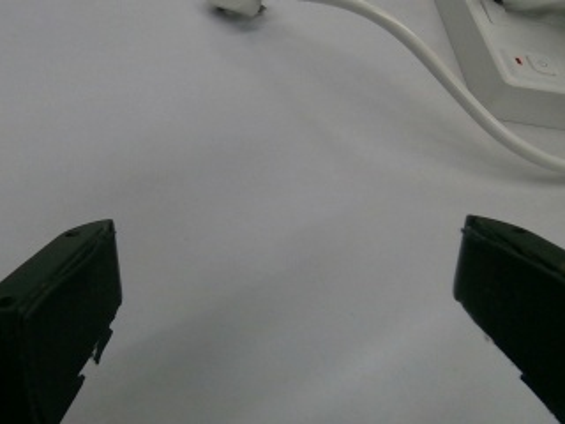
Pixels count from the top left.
How far would I have to move to get from the strip at x=525, y=60 to the spot at pixel x=195, y=110 in a straight line?
A: 19.3 cm B: 12.3 cm

A

How far would I have to move to get from the spot at pixel x=436, y=174 to the spot at pixel x=415, y=80 in a straight line?
A: 3.9 cm B: 7.8 cm C: 1.0 cm D: 2.0 cm

B

How far would I have to move to get from the spot at pixel x=438, y=338 to the spot at pixel x=225, y=36 in a straight line?
A: 20.8 cm B: 75.3 cm C: 39.6 cm

A

How far would I have to move to get from the spot at pixel x=131, y=20 to the spot at pixel x=90, y=48 in a straight line?
A: 2.7 cm B: 3.8 cm

B

